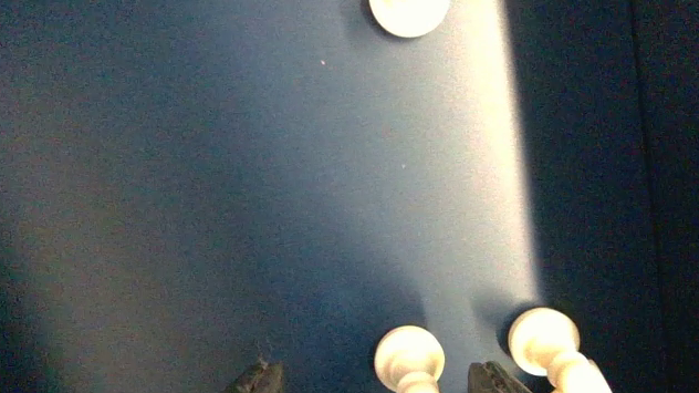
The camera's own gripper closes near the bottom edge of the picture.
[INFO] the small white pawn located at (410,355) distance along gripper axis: 12 millimeters
